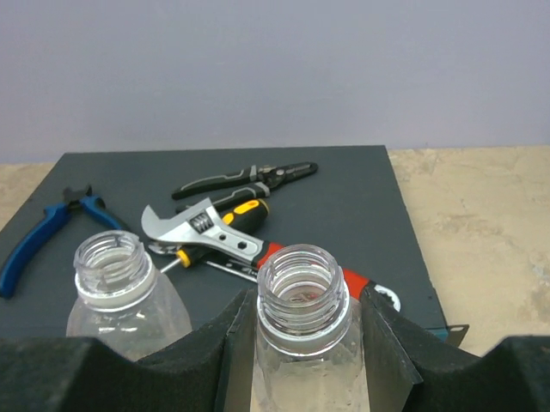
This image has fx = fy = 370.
What's the camera depth reading for the mat at (358, 197)? Tell me briefly.
Along the camera's viewing axis, the mat at (358, 197) is 428 millimeters out.
Kindly provide the distance between pixel (457, 40) and the mat at (358, 197). Tell me briefly.
Measured point to point, pixel (457, 40) and the mat at (358, 197) are 256 millimeters apart.
Estimate depth: pixel (10, 239). Tell me briefly.
In camera coordinates, pixel (10, 239) has a depth of 414 millimeters.
what depth is pixel (545, 47) at
Tell me briefly.
The camera is separated from pixel (545, 47) by 465 millimeters.
Need to know the nearer one: pixel (85, 305) or pixel (179, 126). Tell me briefly.
In the comparison between pixel (85, 305) and pixel (179, 126), the closer to the camera is pixel (85, 305).
Can you tell if pixel (505, 100) is closer to the camera than pixel (271, 293)? Return a boolean.
false
